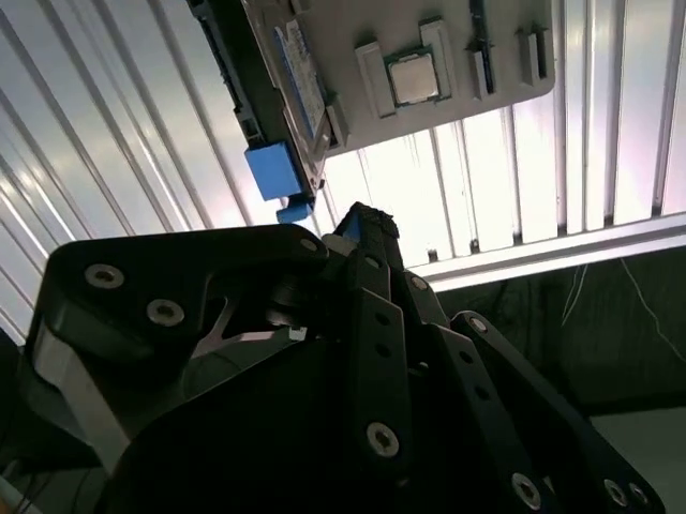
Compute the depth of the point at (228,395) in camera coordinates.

6.8 cm.

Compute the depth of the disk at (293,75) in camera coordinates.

22.5 cm.

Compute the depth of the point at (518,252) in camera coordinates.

40.4 cm.

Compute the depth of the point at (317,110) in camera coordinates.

27.3 cm.

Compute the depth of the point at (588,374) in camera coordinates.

160.6 cm.

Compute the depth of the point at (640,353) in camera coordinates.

154.8 cm.

